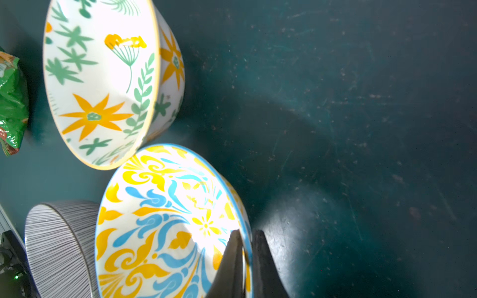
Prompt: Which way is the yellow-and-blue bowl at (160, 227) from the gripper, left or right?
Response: For the yellow-and-blue bowl at (160, 227), it's left.

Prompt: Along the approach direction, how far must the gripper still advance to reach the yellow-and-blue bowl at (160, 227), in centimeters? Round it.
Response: About 3 cm.

